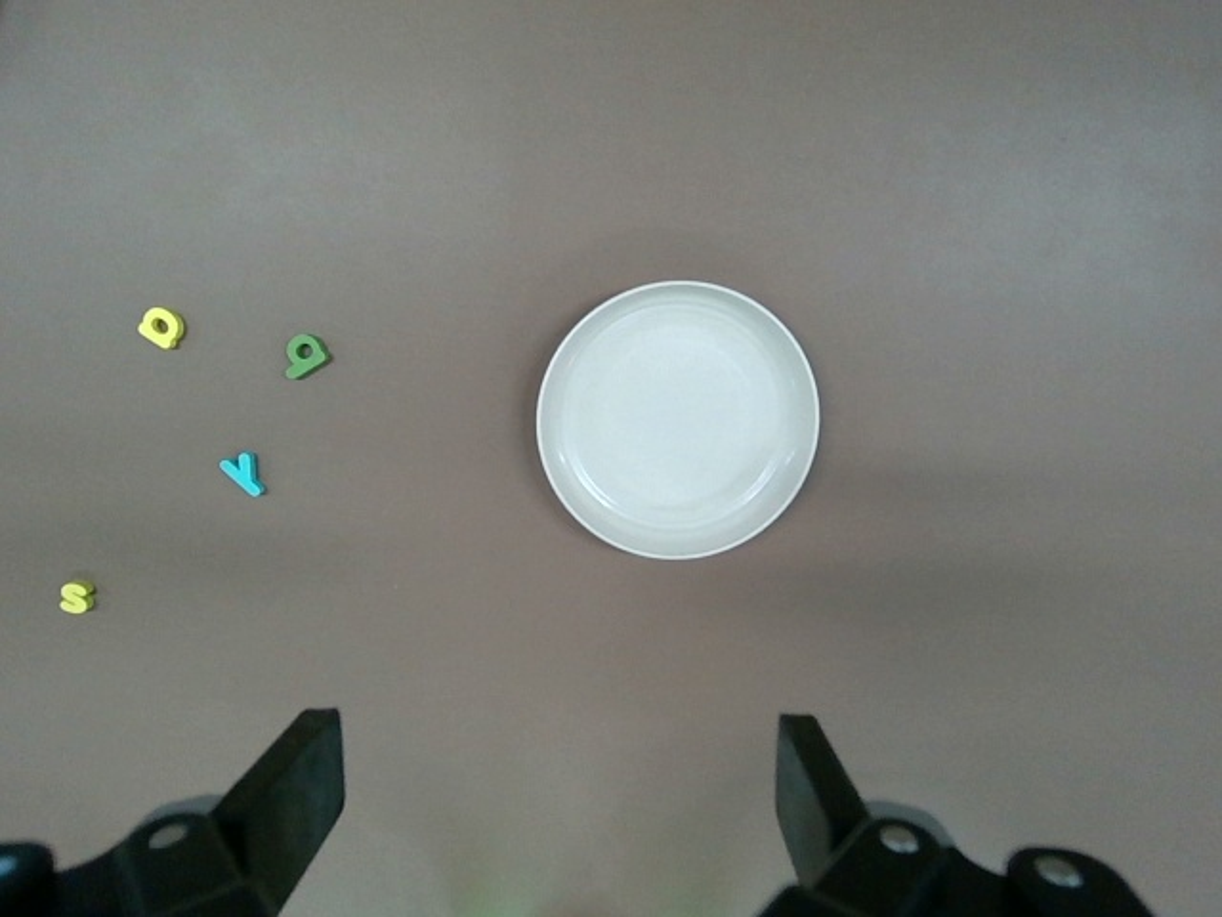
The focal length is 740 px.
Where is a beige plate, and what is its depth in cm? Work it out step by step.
Pixel: (678, 423)
Edges: (535, 420), (820, 420)
Size in the image = 820 - 535 = 285 px
Actual size ≈ 20.0 cm
Depth = focal length · actual size / size in the image = 740 · 20.0 / 285 = 51.9 cm
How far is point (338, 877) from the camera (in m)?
0.63
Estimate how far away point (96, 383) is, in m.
0.53
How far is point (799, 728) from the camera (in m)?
0.14
